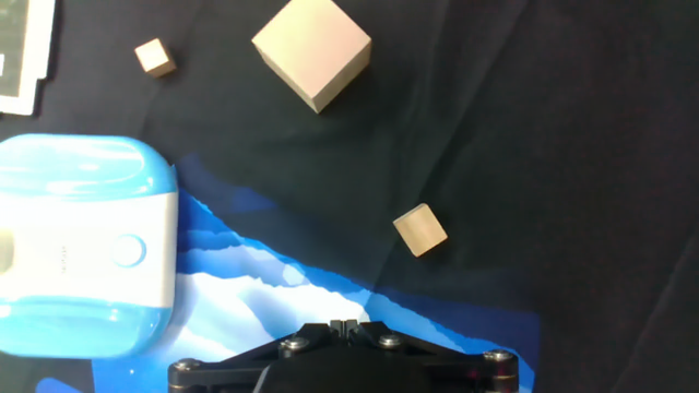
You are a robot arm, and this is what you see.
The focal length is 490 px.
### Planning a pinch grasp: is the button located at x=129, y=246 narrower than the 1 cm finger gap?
no

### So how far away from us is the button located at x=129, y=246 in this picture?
37.6 cm

